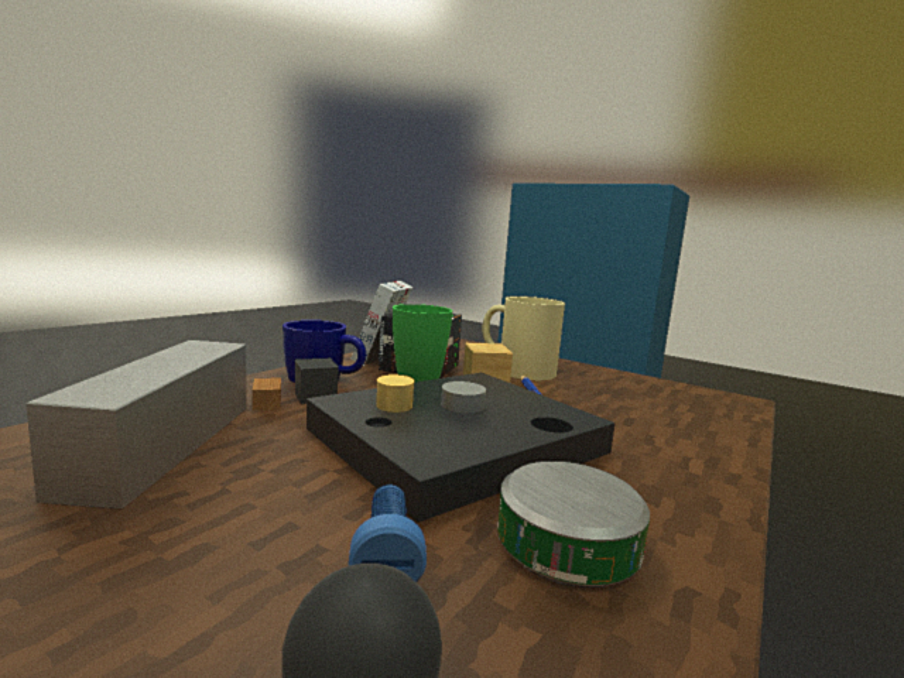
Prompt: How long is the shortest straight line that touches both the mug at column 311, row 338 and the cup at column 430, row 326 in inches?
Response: 1.3

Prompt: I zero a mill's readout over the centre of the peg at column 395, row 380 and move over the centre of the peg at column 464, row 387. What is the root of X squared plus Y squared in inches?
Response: 2.4

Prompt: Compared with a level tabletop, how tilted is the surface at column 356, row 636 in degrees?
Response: 37

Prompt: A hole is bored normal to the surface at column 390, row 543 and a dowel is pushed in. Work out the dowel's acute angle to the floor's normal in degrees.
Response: 90

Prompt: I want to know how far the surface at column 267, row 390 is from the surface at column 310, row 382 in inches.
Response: 1.6

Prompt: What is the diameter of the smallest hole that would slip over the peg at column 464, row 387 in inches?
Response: 1.5

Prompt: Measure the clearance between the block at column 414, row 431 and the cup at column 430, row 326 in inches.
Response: 1.1

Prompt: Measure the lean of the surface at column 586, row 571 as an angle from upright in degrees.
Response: 0

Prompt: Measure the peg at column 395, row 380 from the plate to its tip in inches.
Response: 0.9

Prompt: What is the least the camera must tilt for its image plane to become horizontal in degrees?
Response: 78

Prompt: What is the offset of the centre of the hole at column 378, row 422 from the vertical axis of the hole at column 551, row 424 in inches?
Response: 5.6

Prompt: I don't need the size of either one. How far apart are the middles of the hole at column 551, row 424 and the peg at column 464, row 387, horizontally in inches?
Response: 3.2

